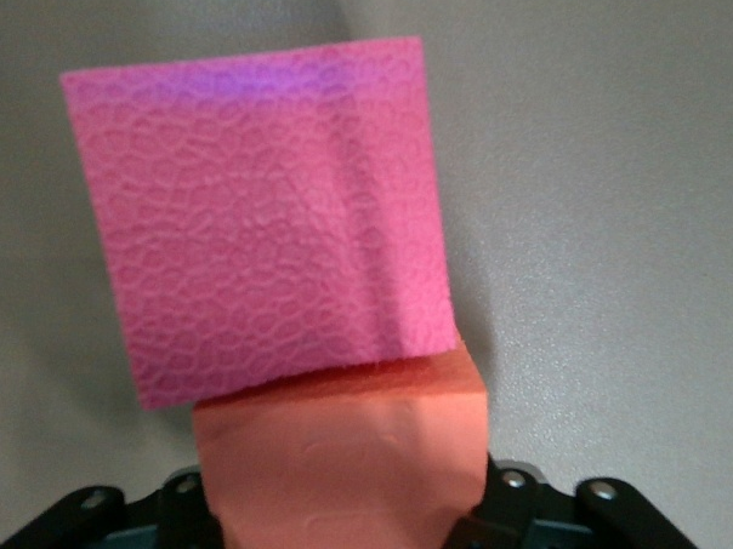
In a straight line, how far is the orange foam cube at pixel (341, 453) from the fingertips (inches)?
2.7 inches
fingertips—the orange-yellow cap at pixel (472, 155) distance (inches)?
There isn't an orange-yellow cap in this view.
